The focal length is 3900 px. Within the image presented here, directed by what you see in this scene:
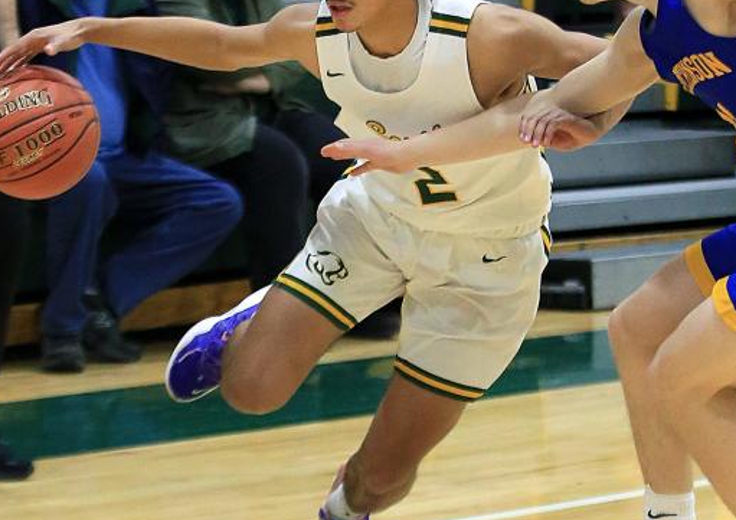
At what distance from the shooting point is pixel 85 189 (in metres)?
13.0

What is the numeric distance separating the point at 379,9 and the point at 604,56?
661 mm

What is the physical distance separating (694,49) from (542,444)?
412 centimetres

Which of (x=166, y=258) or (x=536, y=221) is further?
(x=166, y=258)

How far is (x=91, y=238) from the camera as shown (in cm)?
1309

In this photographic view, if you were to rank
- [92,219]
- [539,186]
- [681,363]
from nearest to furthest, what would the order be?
[681,363] → [539,186] → [92,219]

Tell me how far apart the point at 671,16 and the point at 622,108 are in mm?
533

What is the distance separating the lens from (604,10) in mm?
18323

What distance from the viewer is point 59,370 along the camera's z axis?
1306 cm

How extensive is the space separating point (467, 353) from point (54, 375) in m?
5.17

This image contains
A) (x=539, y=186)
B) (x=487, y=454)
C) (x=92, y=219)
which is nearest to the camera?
(x=539, y=186)

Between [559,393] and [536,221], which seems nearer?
[536,221]

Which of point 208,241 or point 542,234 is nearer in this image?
point 542,234

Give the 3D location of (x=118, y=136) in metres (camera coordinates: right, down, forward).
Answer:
(-0.86, -0.43, 13.46)

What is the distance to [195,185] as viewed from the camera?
44.2 ft

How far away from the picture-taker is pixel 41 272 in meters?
13.3

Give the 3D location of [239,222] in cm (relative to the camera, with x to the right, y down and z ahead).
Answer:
(-46, -13, 1386)

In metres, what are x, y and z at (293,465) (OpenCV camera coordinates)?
(-0.20, 0.56, 10.54)

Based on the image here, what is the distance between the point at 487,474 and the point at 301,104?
4.13 metres

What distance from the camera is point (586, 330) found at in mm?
14313

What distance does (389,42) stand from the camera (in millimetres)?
7832

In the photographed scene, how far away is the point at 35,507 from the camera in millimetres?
9692

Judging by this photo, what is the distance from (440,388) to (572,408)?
392 centimetres
